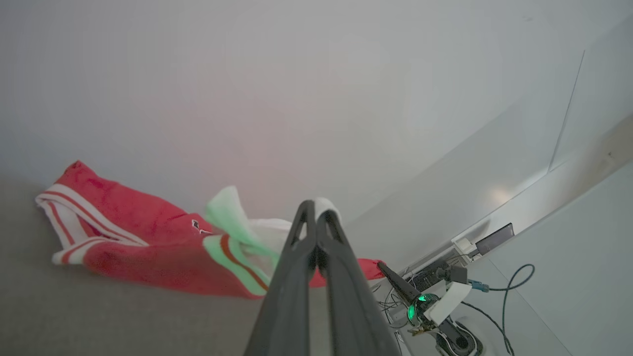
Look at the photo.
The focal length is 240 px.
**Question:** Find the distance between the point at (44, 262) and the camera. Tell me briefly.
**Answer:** The z-distance from the camera to the point at (44, 262) is 209 mm.

